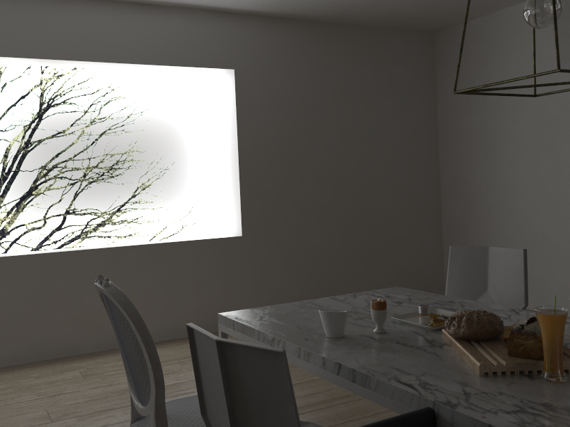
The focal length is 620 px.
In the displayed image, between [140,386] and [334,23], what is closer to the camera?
[140,386]

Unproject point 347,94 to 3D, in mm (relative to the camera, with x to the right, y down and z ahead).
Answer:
(521, -994, 5116)

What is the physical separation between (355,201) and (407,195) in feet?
1.83

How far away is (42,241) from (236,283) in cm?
143

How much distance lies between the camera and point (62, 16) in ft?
13.1

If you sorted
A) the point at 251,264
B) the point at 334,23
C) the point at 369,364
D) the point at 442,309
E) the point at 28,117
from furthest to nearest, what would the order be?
1. the point at 334,23
2. the point at 251,264
3. the point at 28,117
4. the point at 442,309
5. the point at 369,364

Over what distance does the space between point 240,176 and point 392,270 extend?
5.42 feet

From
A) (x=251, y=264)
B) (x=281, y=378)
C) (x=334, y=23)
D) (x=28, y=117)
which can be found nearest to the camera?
(x=281, y=378)

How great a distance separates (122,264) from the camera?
4.22 metres

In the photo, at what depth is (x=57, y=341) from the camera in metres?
4.03

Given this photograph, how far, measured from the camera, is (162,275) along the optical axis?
14.3 feet

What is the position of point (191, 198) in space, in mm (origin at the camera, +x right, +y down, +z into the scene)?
(-747, -120, 4891)

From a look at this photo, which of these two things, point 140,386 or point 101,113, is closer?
point 140,386

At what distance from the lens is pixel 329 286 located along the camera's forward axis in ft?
16.6

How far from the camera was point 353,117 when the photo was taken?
16.9ft

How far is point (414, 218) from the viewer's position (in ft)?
18.0

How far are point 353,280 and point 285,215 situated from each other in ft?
2.81

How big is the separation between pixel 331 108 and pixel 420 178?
3.58ft

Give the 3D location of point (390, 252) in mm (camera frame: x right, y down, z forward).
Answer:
(912, 332, 5362)

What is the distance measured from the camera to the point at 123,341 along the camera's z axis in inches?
66.8

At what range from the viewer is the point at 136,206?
4676mm

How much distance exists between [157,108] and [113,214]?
89cm

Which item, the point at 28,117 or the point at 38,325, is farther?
the point at 28,117
